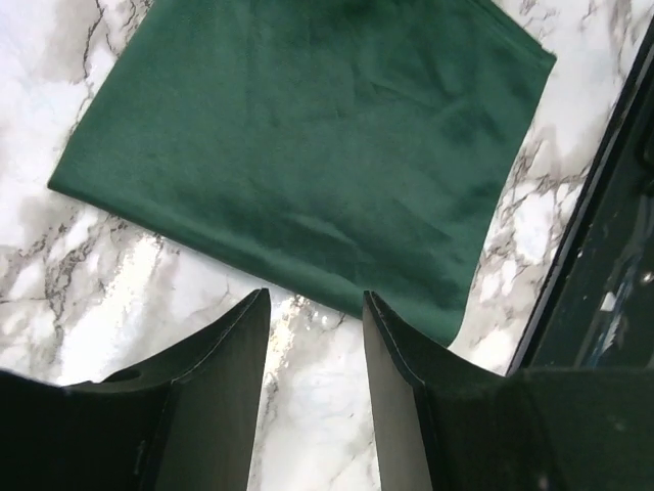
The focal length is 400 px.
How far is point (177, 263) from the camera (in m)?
0.231
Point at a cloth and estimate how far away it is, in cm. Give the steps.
Location: (325, 145)
Endpoints: (125, 52), (502, 186)
Apparent size = √((502 − 125)² + (186 − 52)²) = 400 px
Real size ≈ 25.7 cm
Distance from the camera = focal length × real size / apparent size = 400 × 25.7 / 400 = 25.7 cm
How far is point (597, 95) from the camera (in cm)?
32.0
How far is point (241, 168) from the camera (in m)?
0.234
